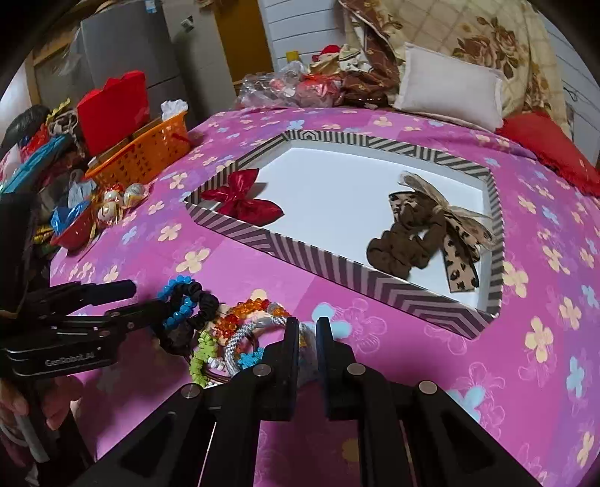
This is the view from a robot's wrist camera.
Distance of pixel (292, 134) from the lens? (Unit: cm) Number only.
35.4

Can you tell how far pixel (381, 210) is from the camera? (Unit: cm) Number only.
23.0

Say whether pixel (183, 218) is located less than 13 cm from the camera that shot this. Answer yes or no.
No.

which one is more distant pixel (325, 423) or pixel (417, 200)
pixel (417, 200)

